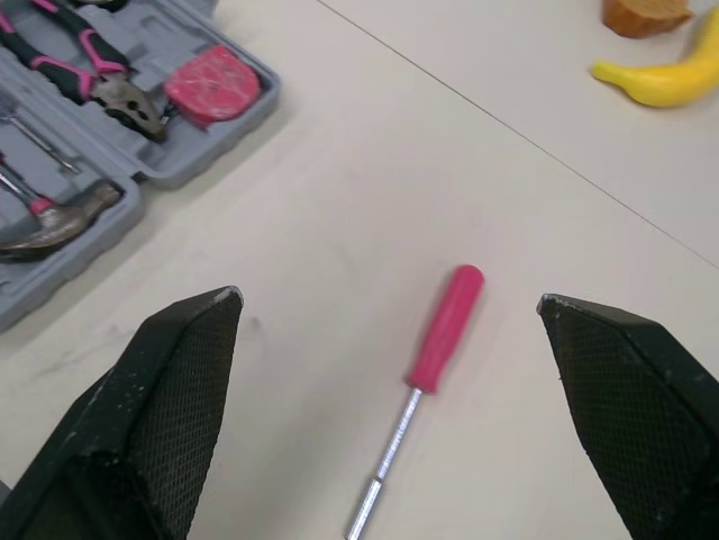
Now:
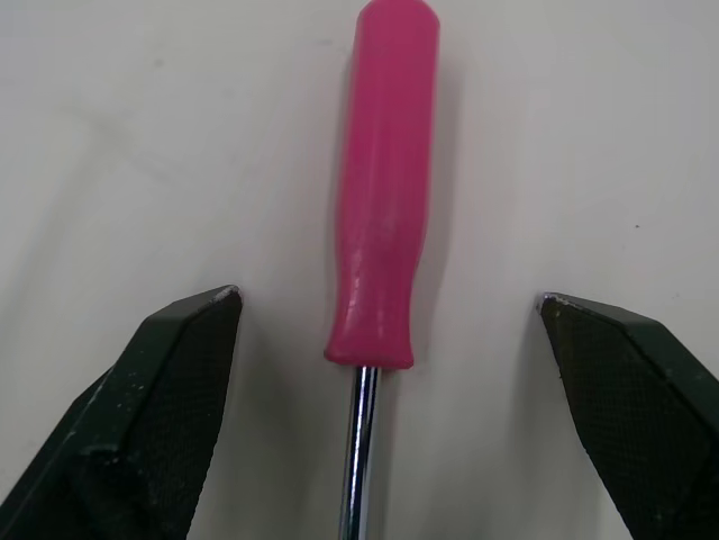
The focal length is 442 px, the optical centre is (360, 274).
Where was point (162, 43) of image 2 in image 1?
[387, 243]
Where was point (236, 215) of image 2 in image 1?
[394, 319]
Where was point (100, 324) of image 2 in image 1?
[337, 339]
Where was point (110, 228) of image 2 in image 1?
[350, 306]
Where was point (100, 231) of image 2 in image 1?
[346, 306]
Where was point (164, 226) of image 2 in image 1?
[368, 313]
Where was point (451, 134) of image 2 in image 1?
[479, 319]
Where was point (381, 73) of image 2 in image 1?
[463, 295]
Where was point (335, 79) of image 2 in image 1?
[444, 282]
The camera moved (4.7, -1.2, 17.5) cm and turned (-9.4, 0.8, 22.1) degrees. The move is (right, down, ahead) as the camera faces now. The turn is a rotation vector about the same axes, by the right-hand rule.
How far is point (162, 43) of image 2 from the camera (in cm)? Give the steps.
In image 1: (387, 243)
Lens distortion: small
Corrected for the turn = (387, 243) rotated by (9.4, -0.8, -22.1) degrees = (354, 163)
Disparity in x = 354 - 162 = 192 px
Pixels from centre = 354 - 360 = -6 px
Depth = (focal length * move right - pixels from centre * move ahead) / disparity = (442 * 4.7 - (-6) * 17.5) / 192 = (2077.4 - (-105)) / 192 = 2182.4 / 192 = 11.4 cm
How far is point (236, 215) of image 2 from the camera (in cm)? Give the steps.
In image 1: (394, 319)
Lens distortion: small
Corrected for the turn = (394, 319) rotated by (9.4, -0.8, -22.1) degrees = (388, 233)
Disparity in x = 388 - 236 = 152 px
Pixels from centre = 388 - 360 = 28 px
Depth = (focal length * move right - pixels from centre * move ahead) / disparity = (442 * 4.7 - 28 * 17.5) / 152 = (2077.4 - 490) / 152 = 1587.4 / 152 = 10.4 cm
